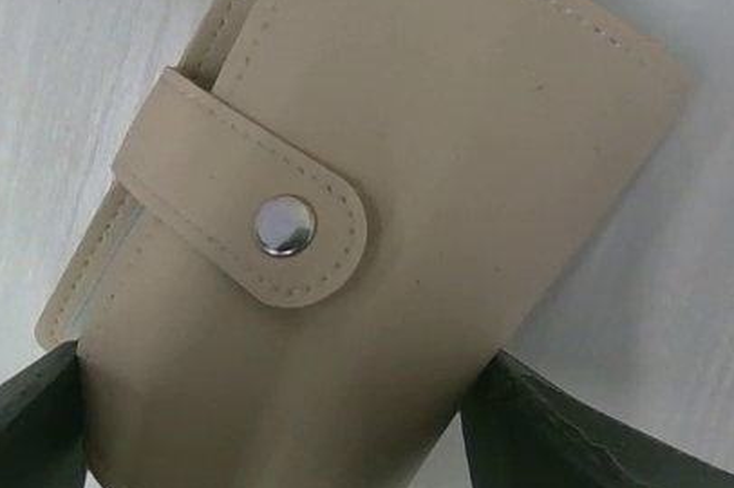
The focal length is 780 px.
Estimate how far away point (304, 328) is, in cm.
12.0
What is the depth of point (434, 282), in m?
0.120
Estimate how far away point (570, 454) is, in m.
0.090
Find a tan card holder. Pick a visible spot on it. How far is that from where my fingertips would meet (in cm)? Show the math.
Where the fingertips would meet: at (277, 356), depth ≈ 15.0 cm
Tan card holder: at (404, 122), depth ≈ 11.6 cm
Forward = object depth − fingertip depth = 11.6 − 15.0 = -3.4 cm
Right of the fingertips ≈ 1.9 cm
Down from the fingertips ≈ -3.8 cm
Distance = √(forward² + right² + down²) = √((-3.4)² + 1.9² + (-3.8)²) = 5.4 cm
